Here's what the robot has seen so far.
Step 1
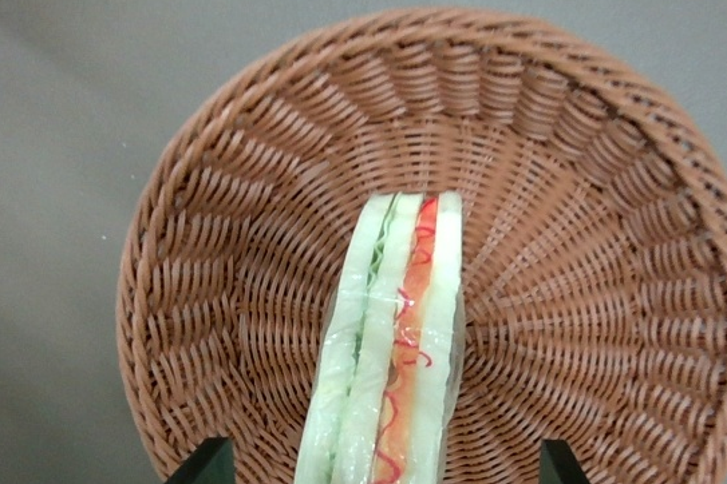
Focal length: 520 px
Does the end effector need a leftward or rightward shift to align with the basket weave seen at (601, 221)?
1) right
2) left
1
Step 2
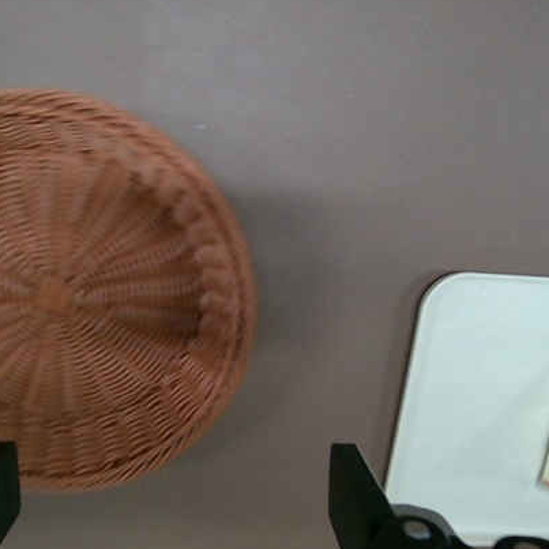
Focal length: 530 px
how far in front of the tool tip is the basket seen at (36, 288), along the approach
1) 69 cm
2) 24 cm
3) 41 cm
2
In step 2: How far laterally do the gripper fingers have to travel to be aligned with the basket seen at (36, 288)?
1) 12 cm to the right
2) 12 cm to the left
2
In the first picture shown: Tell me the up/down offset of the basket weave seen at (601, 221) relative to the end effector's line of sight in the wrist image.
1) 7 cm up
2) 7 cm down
1
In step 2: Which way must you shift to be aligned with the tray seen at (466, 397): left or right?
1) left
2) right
2
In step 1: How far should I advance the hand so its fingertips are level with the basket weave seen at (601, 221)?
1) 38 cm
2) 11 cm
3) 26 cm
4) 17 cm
2
